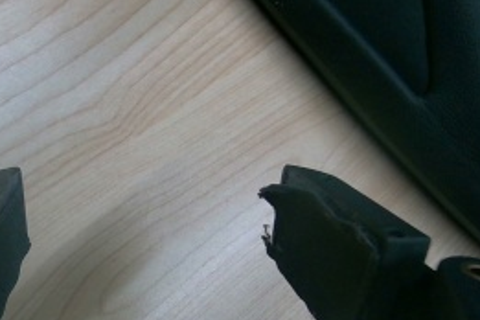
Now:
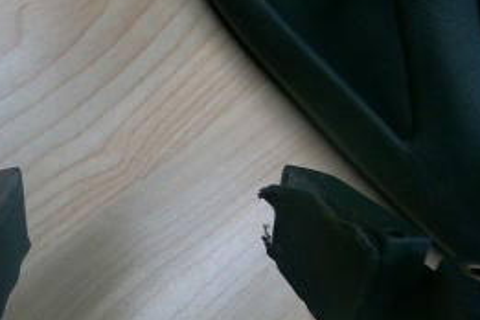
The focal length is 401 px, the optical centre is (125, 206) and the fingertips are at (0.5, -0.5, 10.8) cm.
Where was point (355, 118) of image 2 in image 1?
[367, 78]
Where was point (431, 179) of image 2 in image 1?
[445, 141]
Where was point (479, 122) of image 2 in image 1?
out of view
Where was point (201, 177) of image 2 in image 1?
[197, 136]
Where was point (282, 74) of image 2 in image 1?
[295, 29]
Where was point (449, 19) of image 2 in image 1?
out of view
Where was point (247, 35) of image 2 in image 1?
out of view
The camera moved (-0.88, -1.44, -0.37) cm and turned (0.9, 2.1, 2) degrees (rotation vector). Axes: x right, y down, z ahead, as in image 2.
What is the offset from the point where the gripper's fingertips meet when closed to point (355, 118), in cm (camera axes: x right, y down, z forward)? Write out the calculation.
Match in image 1: (367, 78)
Lens distortion: small
With the camera's turn undone = (367, 78) rotated by (-0.9, -2.1, -2) degrees = (342, 80)
Parallax in y = 80 - 118 = -38 px
Pixels from centre = 80 - 206 = -126 px
Depth = (focal length × move down - pixels from centre × move ahead) / parallax = (401 × (-1.44) - (-126) × (-0.37)) / (-38) = (-577.44 - 46.62) / (-38) = -624.06 / (-38) = 16.4 cm
Right of the camera = (x - centre x) × depth / focal length = (355 - 125) × 16.4 / 401 = 9.4 cm
Down from the camera = (y - centre y) × depth / focal length = (118 - 206) × 16.4 / 401 = -3.6 cm
From the fingertips = (right, down, depth) - fingertips = (9.4, -3.6, 16.4) - (0.5, -0.5, 10.8) = (8.9, -3.1, 5.6) cm
Between the fingers? no
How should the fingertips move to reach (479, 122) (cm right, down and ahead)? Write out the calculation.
Match in image 1: out of view, so can't triangulate
Estimated depth ≈ 15.8 cm
Right of the camera ≈ 14.1 cm
Down from the camera ≈ -3.4 cm
From the fingertips = (right, down, depth) - fingertips = (14.1, -3.4, 15.8) - (0.5, -0.5, 10.8) = (13.6, -2.9, 5.0) cm
Between the fingers? no
